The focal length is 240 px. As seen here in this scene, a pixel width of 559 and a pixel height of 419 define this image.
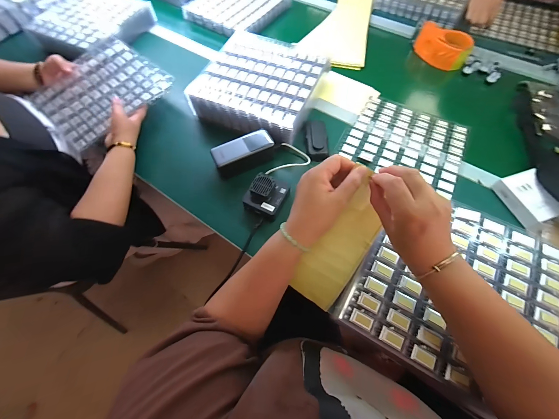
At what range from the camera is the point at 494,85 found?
62.3 centimetres

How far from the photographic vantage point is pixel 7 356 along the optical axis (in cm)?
97.3

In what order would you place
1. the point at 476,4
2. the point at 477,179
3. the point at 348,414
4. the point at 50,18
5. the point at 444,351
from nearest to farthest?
the point at 348,414 < the point at 444,351 < the point at 477,179 < the point at 476,4 < the point at 50,18

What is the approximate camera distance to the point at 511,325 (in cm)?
23.7

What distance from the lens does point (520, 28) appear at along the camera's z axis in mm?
714

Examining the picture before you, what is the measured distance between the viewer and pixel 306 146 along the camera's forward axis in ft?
1.786

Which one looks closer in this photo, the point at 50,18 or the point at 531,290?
the point at 531,290

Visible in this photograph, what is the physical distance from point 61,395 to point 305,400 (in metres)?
1.249

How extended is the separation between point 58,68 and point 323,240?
77.2 centimetres

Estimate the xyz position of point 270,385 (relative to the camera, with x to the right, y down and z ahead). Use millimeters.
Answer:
(-9, 172, 229)

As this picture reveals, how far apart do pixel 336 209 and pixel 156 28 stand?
89.8 centimetres

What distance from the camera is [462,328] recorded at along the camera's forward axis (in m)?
0.261

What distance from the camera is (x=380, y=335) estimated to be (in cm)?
32.0

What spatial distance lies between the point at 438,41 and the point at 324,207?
672mm

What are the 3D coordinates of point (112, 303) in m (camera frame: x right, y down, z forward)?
(-0.698, 0.395, 0.984)

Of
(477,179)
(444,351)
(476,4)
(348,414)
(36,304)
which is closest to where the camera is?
(348,414)

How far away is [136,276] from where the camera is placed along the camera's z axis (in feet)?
3.432

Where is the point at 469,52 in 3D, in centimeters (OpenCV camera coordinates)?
(51.4, -42.4, 63.5)

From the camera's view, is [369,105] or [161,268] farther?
[161,268]

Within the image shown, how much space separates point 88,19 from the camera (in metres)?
0.697

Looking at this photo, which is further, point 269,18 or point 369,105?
point 269,18

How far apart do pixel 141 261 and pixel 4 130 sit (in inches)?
28.27

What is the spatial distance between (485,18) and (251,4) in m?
0.693
